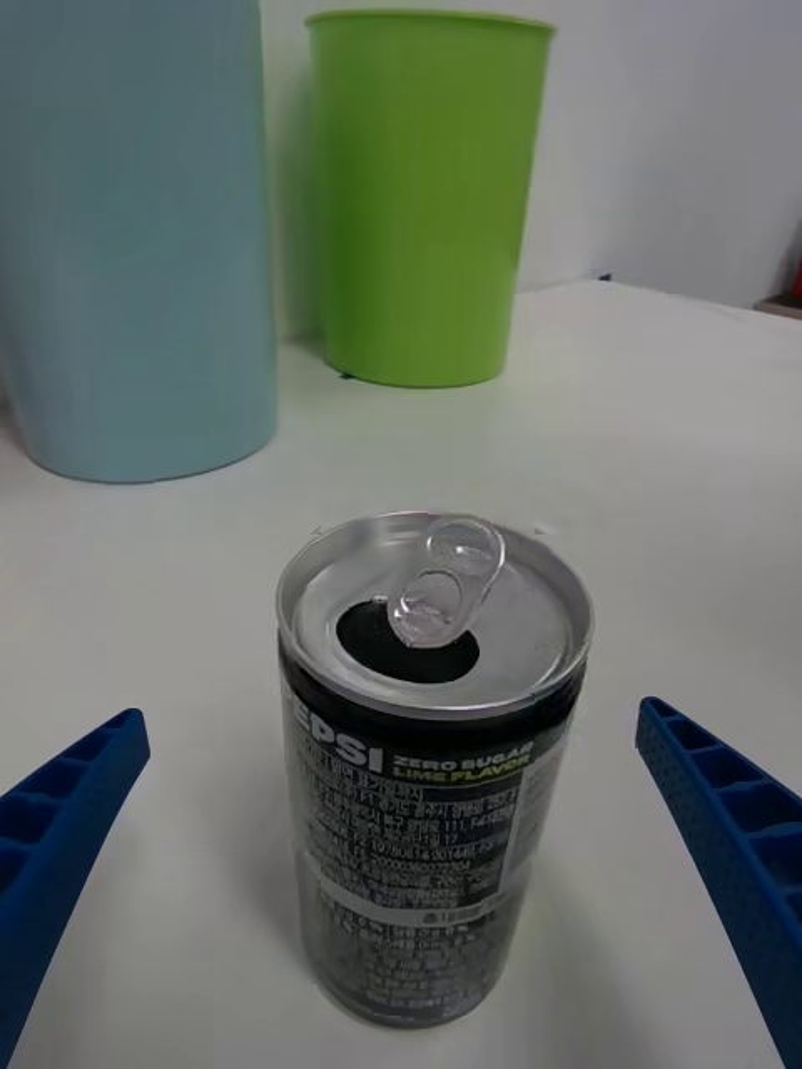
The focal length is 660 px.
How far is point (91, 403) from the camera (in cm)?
33.0
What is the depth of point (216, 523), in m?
0.325
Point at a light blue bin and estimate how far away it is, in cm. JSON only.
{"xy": [134, 269], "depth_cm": 30.0}
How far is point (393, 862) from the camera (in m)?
0.109
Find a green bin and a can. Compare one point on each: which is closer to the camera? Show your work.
Green bin: pixel (425, 154), depth ~ 40.6 cm
Can: pixel (426, 707), depth ~ 9.2 cm
Compare the depths: 9.2 < 40.6
Answer: can
